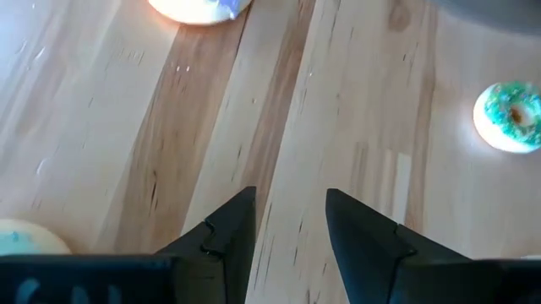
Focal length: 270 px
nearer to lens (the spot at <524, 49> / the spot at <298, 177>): the spot at <298, 177>
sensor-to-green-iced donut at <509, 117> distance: 185 mm
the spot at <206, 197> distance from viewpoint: 170 mm
